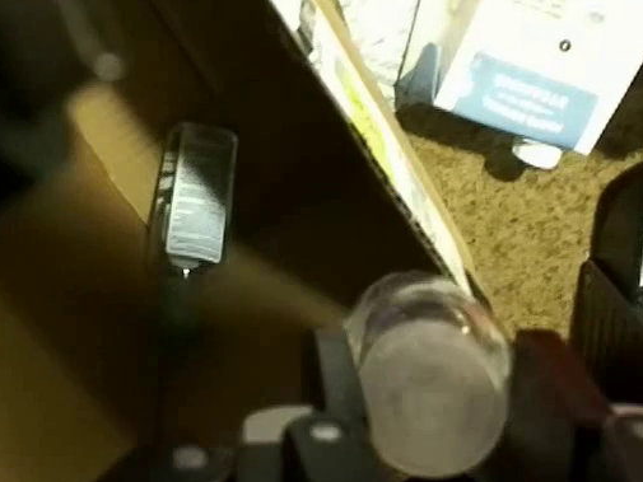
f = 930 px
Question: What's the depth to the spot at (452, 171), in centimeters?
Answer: Somewhere near 55.0 cm.

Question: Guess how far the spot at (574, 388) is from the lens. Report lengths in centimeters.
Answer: Roughly 14.5 cm.

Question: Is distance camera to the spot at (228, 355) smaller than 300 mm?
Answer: no

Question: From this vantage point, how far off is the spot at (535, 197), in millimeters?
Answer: I'd say 564 mm.

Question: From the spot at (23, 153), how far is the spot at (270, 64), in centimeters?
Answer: ~14.2 cm

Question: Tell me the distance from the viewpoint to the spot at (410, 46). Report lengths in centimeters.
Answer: I'd say 51.7 cm.

